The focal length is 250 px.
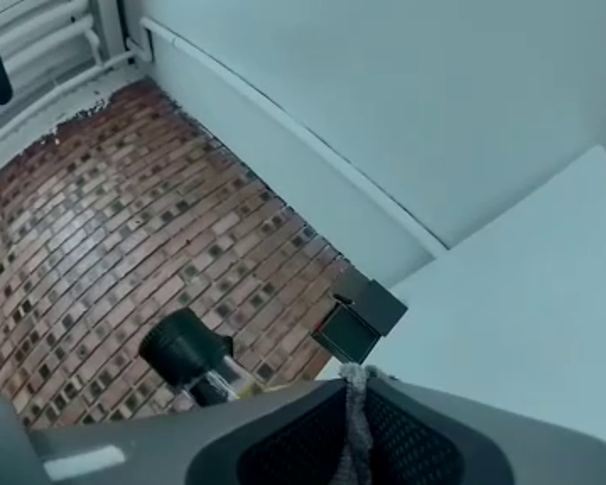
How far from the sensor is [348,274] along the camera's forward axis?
0.577 meters

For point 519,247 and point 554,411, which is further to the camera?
point 519,247

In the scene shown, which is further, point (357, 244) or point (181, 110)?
point (181, 110)

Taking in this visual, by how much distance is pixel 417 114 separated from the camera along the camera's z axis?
1.399ft

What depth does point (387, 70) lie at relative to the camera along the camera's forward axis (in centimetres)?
41.6

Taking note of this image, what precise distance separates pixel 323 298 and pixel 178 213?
0.618 metres

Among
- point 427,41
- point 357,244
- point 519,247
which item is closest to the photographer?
point 519,247

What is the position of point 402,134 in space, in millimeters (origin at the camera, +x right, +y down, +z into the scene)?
(199, -230, 481)

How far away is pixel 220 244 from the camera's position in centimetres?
91.9

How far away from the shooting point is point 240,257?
2.986 feet

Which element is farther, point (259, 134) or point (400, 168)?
point (259, 134)

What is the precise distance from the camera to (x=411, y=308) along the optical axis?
0.480 m

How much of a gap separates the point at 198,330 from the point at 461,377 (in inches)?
9.48

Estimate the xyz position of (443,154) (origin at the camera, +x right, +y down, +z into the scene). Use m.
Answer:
(0.269, -0.180, 0.438)

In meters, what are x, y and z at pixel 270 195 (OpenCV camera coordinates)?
(-0.131, -0.189, 1.037)

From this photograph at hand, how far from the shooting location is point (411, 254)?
67.8cm

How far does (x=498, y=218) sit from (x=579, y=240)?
26.1 centimetres

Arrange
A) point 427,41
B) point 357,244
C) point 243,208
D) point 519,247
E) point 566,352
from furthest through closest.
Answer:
point 243,208 > point 357,244 > point 427,41 > point 519,247 > point 566,352

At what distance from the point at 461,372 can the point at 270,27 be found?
2.575 feet

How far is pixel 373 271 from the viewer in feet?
2.876

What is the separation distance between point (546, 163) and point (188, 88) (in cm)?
126.5

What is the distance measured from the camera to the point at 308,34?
486 millimetres

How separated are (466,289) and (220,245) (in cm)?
80.3
